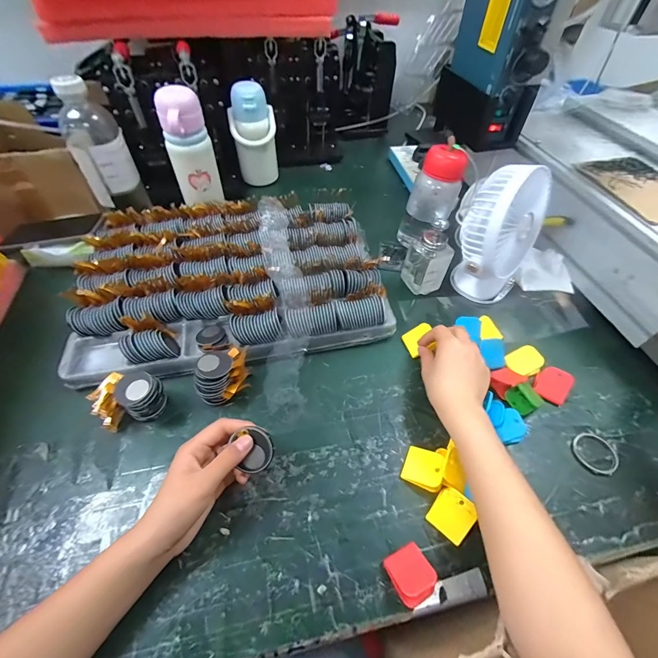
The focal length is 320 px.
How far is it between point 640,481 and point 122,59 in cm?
93.3

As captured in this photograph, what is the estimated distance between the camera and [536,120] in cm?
62.4

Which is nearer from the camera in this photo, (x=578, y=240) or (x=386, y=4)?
(x=578, y=240)

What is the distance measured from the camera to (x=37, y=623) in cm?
24.6

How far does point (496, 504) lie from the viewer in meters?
0.28

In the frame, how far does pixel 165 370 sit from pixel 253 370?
113 mm

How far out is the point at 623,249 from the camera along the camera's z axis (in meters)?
0.45

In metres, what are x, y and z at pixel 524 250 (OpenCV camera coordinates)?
(0.285, -0.115, 0.468)

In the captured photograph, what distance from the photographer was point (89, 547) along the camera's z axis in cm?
32.1

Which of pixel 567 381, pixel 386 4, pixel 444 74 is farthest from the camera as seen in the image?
pixel 386 4

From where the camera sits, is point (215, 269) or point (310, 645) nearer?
point (310, 645)

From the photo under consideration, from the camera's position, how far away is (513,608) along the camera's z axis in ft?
0.80

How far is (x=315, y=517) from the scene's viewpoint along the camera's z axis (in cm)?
33.7

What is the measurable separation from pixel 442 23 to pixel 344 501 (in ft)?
3.86

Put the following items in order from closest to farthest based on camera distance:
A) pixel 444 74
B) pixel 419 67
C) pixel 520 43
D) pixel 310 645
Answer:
pixel 310 645 → pixel 520 43 → pixel 444 74 → pixel 419 67

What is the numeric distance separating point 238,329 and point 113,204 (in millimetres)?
383

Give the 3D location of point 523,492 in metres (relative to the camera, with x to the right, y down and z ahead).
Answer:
(0.169, 0.141, 0.278)

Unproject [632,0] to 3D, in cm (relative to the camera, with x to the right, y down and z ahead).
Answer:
(39.8, -43.1, 42.2)

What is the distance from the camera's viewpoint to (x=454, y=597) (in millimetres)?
301

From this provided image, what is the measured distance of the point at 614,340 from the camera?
0.47 meters

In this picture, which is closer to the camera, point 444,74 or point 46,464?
point 46,464

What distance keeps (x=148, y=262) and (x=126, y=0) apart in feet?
1.42
